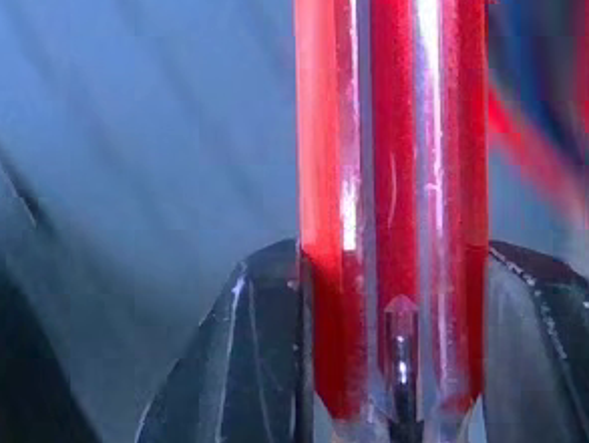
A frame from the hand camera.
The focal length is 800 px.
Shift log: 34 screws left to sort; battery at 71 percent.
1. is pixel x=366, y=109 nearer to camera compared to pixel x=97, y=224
yes
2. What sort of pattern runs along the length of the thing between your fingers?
Lengthwise red and clear stripes
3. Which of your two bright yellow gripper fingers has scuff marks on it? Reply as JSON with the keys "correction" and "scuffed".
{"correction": "the gripper fingers are black, not yellow", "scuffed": "both"}
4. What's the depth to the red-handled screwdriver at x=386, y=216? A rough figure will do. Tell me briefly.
From the viewpoint of this photo, the red-handled screwdriver at x=386, y=216 is 4 in away.
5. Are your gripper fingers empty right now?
No, they're not.
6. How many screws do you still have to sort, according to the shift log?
There are 34 screws left to sort.
